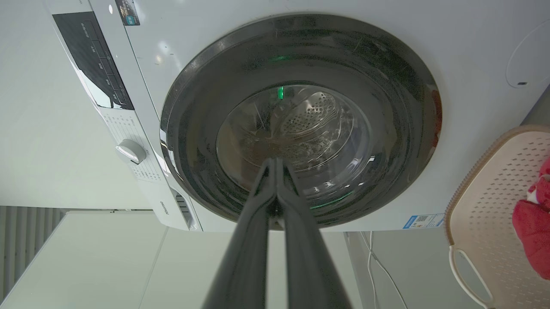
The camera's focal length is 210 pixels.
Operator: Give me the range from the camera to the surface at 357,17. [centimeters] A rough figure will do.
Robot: 29
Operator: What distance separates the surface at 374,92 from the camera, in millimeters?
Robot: 322
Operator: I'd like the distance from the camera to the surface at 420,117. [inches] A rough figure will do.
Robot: 13
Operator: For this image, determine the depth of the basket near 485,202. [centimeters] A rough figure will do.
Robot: 43
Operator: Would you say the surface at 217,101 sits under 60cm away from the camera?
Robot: yes
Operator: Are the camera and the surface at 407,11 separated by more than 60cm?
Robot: no
